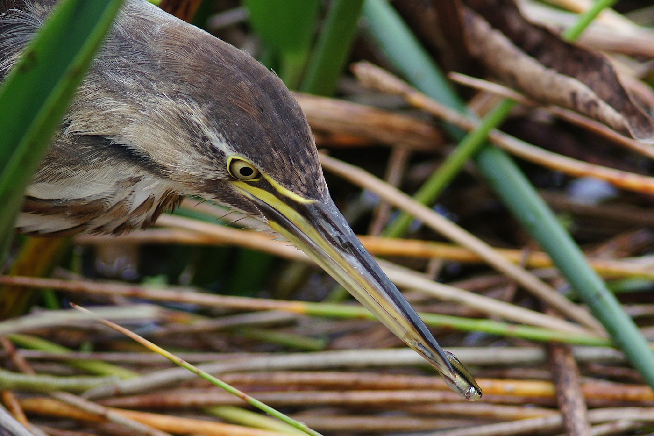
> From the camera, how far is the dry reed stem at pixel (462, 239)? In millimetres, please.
around 219 mm
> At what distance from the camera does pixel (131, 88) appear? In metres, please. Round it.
around 0.16 m
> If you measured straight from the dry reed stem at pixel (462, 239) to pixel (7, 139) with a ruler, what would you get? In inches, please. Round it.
around 5 in
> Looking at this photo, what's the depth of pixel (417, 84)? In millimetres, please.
around 226 mm
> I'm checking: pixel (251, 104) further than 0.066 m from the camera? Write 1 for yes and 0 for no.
1
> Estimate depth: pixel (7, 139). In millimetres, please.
around 132 mm
